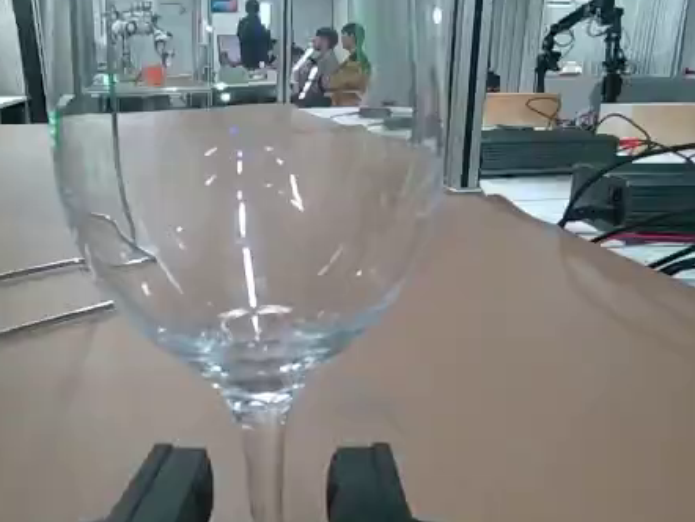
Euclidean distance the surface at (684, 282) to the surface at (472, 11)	413 mm
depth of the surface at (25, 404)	295 mm
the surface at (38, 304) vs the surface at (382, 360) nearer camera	the surface at (382, 360)
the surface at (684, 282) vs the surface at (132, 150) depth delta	383 mm
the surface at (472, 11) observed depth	735 mm
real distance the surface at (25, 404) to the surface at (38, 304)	148 mm
